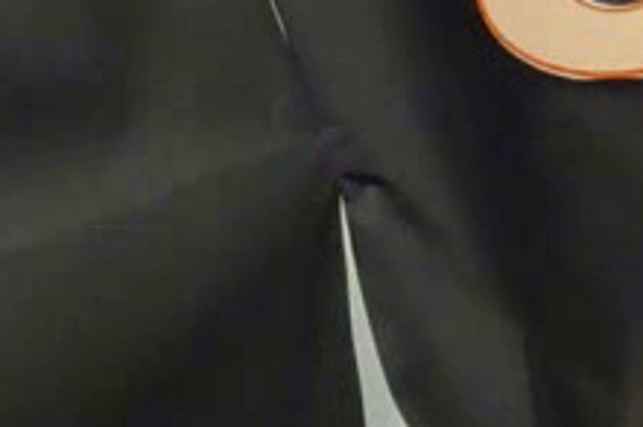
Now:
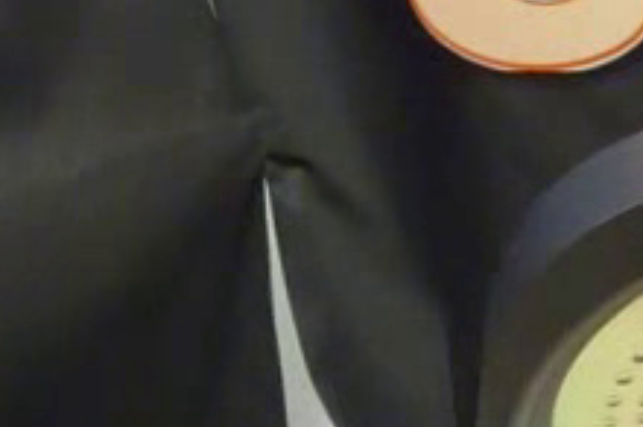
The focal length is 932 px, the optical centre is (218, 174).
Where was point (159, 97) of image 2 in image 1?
[235, 118]
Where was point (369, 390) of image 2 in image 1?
[451, 404]
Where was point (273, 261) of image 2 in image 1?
[351, 281]
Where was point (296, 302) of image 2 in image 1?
[375, 320]
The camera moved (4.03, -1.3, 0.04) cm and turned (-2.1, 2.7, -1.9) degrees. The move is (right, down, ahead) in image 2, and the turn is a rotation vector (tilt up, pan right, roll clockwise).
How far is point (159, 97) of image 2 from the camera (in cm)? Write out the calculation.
Same point in image 1: (235, 118)
Lens distortion: too large to triangulate
Estimated depth ≈ 105.7 cm
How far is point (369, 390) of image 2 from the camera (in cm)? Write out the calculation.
Same point in image 1: (451, 404)
Lens distortion: too large to triangulate
Estimated depth ≈ 127.1 cm
